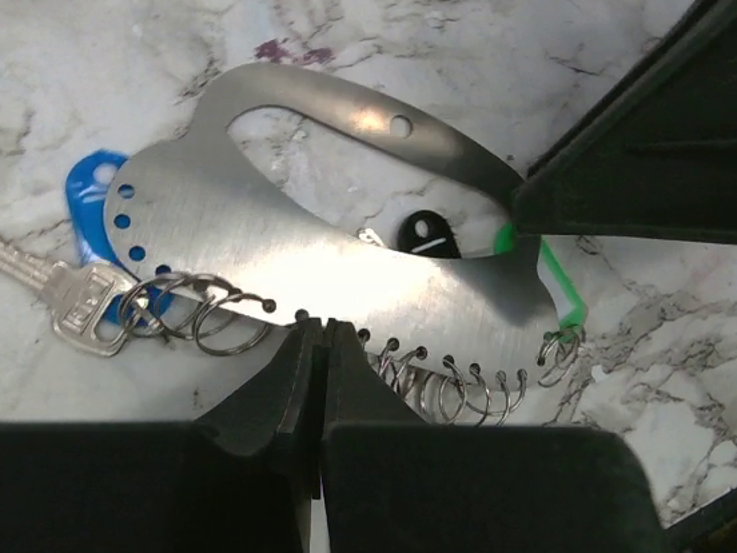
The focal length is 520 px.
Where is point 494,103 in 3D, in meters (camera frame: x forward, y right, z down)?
(0.191, 0.046, -0.063)

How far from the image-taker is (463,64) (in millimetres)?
187

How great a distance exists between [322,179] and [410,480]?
0.14 metres

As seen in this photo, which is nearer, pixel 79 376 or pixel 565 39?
pixel 79 376

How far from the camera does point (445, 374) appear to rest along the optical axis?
17.5 centimetres

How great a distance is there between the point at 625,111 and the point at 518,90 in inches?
2.76

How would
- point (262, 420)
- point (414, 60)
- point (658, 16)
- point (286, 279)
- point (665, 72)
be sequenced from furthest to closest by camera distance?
point (658, 16)
point (414, 60)
point (286, 279)
point (665, 72)
point (262, 420)

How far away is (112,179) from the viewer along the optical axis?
5.59 inches

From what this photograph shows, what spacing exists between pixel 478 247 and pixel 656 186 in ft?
0.21

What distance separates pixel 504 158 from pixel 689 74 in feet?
0.24

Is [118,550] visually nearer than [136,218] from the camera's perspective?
Yes

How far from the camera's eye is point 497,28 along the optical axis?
0.19 m

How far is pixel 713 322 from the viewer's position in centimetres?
23.3

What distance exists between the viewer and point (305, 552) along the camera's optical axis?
0.08 meters

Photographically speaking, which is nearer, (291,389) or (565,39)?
(291,389)

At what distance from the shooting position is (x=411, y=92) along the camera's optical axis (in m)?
0.18

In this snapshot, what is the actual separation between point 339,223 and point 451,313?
48 mm

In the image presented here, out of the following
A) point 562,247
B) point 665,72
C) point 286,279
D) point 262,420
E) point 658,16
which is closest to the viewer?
point 262,420

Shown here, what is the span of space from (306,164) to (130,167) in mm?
52

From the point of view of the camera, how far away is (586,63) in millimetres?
209

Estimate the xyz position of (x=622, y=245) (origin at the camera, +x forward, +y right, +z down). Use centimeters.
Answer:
(21.4, 10.3, -1.3)

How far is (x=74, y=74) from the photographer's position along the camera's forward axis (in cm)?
13.9

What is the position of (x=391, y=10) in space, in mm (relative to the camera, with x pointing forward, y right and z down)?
(176, 8, -91)
